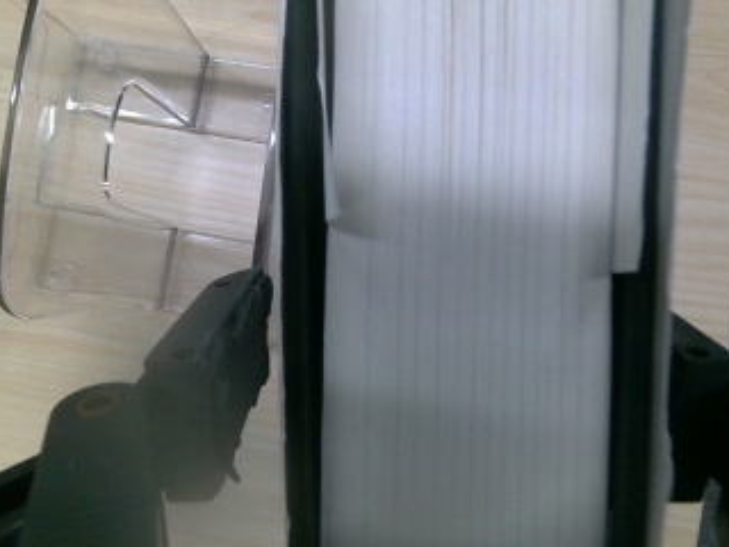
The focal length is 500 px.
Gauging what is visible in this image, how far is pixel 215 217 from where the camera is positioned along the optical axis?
0.274 m

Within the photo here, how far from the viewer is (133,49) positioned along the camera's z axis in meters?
0.277

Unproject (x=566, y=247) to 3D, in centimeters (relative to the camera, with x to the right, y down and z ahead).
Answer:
(2.6, -0.3, 6.3)

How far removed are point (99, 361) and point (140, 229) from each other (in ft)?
0.254

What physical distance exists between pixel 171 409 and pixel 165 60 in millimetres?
263

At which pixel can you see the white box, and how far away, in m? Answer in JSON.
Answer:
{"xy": [468, 263], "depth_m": 0.064}

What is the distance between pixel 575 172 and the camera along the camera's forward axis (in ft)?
0.202

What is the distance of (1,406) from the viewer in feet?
0.915

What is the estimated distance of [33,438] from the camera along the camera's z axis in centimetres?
27.8

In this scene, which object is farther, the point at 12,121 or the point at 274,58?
the point at 274,58

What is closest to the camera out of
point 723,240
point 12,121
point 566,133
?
point 566,133

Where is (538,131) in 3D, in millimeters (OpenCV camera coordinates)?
(22, -18, 62)

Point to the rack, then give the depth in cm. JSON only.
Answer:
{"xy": [115, 194], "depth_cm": 27.7}

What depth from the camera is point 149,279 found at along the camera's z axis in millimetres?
275

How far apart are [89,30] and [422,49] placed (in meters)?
0.290

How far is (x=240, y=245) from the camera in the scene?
0.273m

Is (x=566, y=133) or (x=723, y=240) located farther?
(x=723, y=240)

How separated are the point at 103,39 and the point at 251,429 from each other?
0.764 ft

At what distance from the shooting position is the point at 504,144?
62mm
